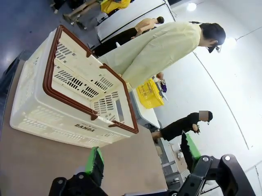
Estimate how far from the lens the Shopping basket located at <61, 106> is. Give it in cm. 29.9 cm
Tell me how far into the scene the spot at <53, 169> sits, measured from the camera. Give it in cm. 36.7 cm
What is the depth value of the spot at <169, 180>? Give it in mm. 2602 mm
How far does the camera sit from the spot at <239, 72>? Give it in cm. 370.0 cm
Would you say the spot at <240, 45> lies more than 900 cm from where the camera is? no
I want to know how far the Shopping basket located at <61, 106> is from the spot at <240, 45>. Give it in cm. 554.7 cm
